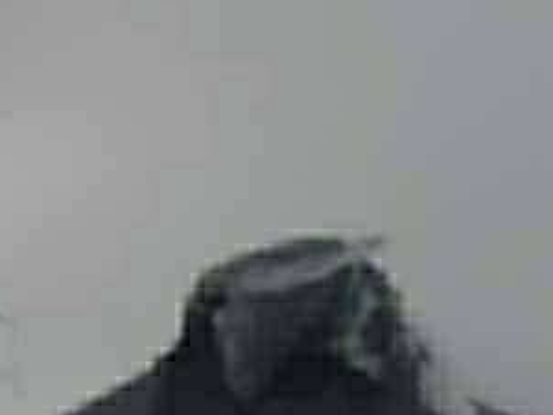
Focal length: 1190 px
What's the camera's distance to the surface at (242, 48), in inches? 36.9 inches.
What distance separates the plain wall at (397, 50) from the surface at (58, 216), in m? 0.579 metres.
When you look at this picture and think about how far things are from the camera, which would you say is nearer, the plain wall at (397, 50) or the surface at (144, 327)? The plain wall at (397, 50).
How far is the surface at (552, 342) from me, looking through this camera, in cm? 68.3 centimetres.
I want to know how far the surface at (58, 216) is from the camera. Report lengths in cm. 126.1 centimetres.
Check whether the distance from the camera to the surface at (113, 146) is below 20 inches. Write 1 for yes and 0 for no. 0
